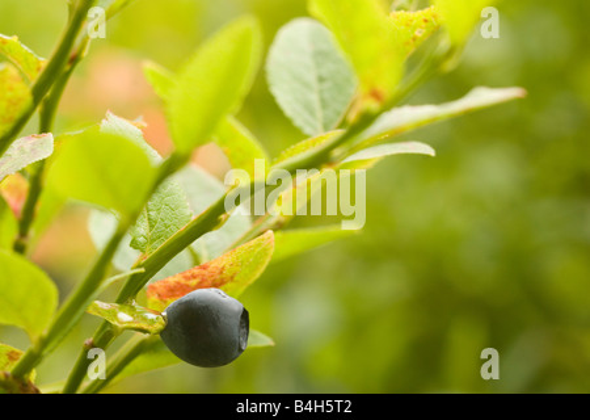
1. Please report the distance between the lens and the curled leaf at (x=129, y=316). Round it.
approximately 10 centimetres
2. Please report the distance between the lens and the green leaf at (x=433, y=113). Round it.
approximately 10 centimetres
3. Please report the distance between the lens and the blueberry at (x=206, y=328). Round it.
approximately 11 centimetres
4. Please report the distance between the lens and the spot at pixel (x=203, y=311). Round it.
approximately 11 centimetres
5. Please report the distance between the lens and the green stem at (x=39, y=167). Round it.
approximately 11 centimetres
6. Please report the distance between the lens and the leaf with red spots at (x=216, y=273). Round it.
approximately 11 centimetres
